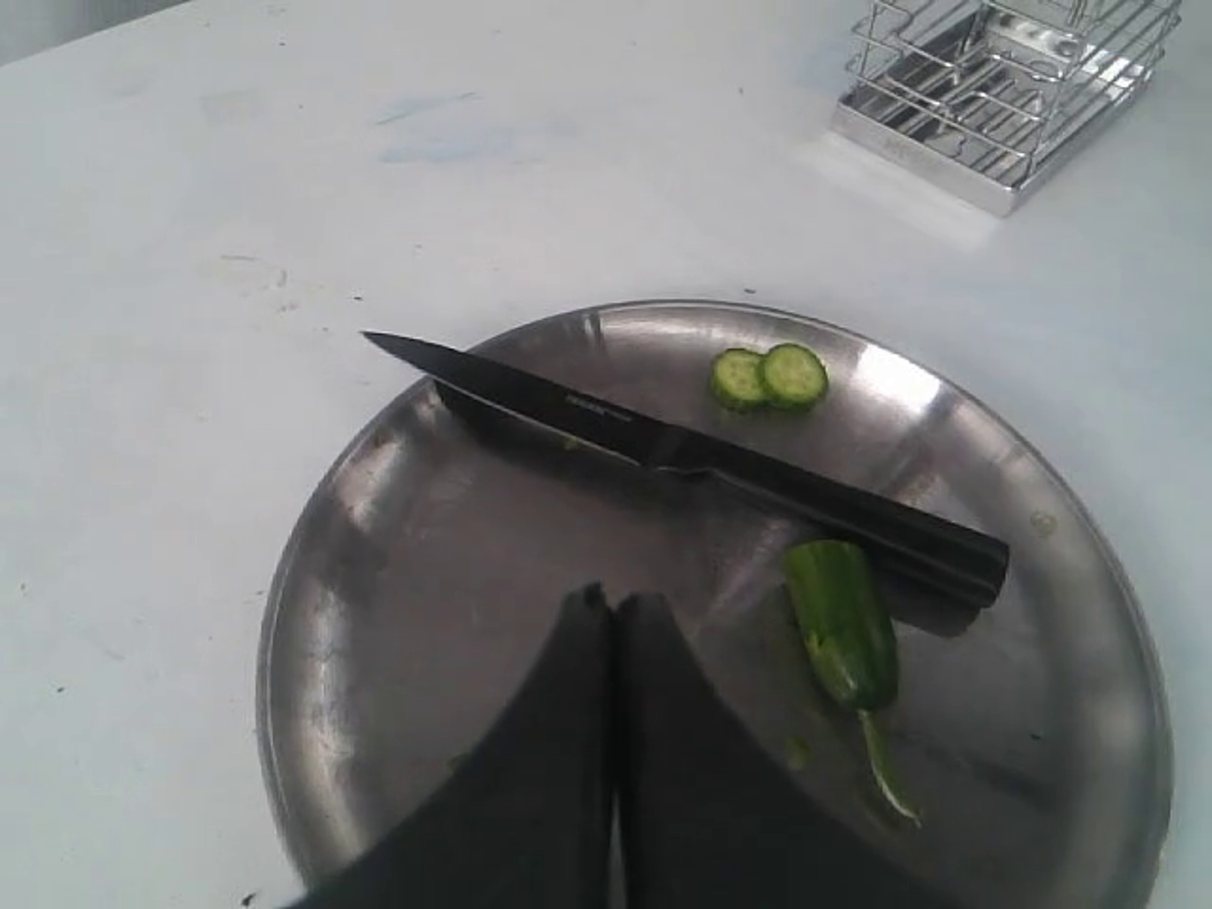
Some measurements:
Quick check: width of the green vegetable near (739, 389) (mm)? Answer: Around 18 mm
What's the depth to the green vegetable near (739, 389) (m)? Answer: Around 0.349 m
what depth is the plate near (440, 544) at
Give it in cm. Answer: Around 31.2 cm
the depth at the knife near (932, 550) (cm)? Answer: Around 28.6 cm
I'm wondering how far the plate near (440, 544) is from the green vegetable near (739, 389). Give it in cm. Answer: Around 12.4 cm
